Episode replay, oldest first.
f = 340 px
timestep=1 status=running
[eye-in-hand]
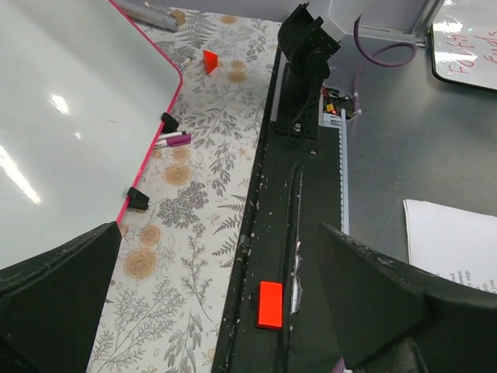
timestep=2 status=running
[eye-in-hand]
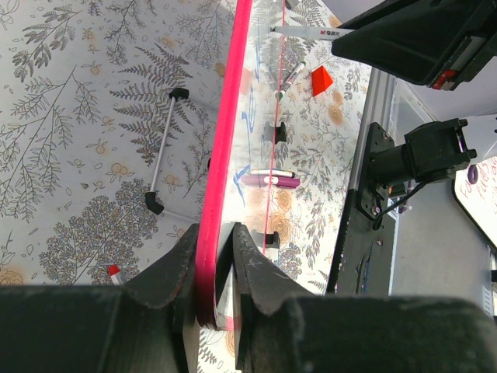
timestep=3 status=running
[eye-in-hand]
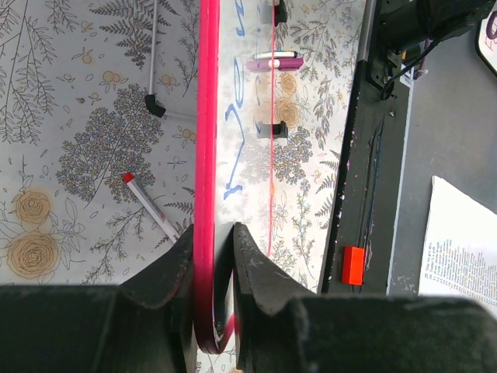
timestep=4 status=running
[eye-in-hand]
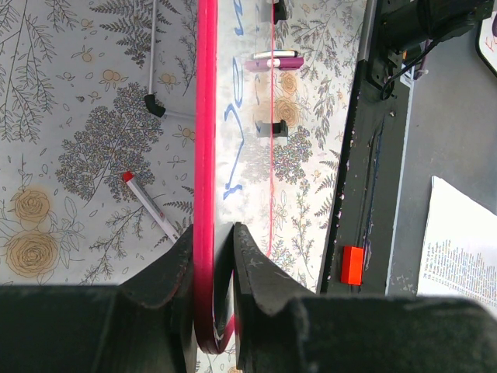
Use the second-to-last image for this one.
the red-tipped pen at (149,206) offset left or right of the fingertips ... left by 68 mm
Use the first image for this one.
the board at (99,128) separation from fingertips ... 349 mm
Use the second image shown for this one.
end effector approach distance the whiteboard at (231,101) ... 16 mm
